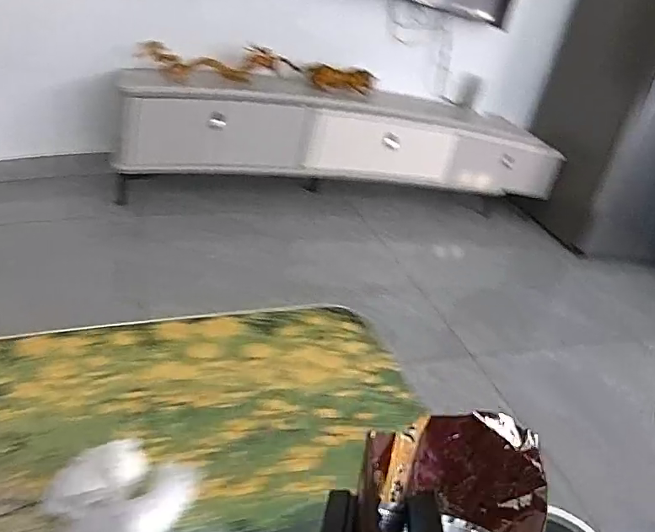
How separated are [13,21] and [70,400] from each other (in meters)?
1.712

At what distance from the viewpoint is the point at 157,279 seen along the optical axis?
1.331m

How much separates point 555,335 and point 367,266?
631mm

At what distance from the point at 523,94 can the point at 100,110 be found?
1857 mm

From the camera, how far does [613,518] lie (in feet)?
2.965

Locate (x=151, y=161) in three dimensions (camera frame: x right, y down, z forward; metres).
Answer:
(-0.576, -0.358, 1.614)

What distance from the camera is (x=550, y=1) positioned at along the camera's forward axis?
2030 mm

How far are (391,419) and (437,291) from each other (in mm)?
1190

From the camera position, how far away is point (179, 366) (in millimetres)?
422

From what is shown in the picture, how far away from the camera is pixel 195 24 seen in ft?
5.502

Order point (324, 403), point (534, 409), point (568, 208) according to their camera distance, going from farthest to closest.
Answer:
point (568, 208) > point (534, 409) > point (324, 403)

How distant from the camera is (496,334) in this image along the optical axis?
1.436 m

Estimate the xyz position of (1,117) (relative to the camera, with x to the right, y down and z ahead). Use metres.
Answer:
(-1.205, -0.608, 1.594)

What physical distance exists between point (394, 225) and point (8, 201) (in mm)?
1420

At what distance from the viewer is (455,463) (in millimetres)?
120

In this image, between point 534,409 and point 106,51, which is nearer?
point 534,409

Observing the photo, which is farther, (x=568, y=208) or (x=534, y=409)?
(x=568, y=208)

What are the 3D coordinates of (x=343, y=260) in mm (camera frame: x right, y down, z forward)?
(49, -19, 1611)

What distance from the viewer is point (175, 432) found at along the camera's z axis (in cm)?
35.9

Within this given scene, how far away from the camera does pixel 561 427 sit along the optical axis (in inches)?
44.63

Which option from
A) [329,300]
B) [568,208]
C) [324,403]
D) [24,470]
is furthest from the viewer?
[568,208]

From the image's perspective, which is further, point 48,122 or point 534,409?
point 48,122

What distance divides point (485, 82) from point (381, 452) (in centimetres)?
237.3
